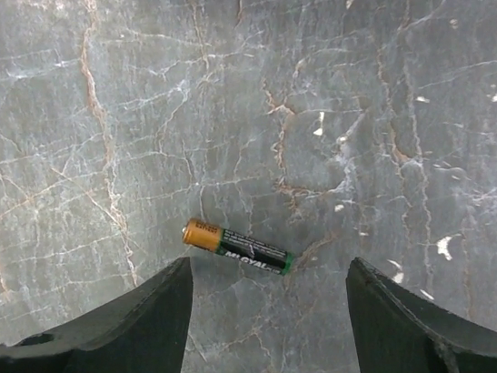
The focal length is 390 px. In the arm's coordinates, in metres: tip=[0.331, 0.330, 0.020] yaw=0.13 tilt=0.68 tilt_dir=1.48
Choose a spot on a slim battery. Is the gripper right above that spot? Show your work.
Slim battery: at (223, 241)
Going straight down, the gripper lands at: (266, 259)
Offset right in the picture ≈ -0.017 m
Offset up in the picture ≈ 0.009 m
Picture right, in the arm's axes = (cos(yaw), sin(yaw)) = (cos(0.13), sin(0.13)) = (0.992, 0.130)
Picture up, in the arm's axes = (-sin(yaw), cos(yaw)) = (-0.130, 0.992)
Move = offset right * picture right + offset up * picture up = -0.017 * (0.992, 0.130) + 0.009 * (-0.130, 0.992) = (-0.018, 0.007) m
Target = tip + move = (0.331, 0.330) + (-0.018, 0.007) = (0.313, 0.337) m
Length of the move = sqrt((-0.018)^2 + 0.007^2) = 0.019 m
Lined up (within 0.02 m)? 0.019 < 0.02, so yes
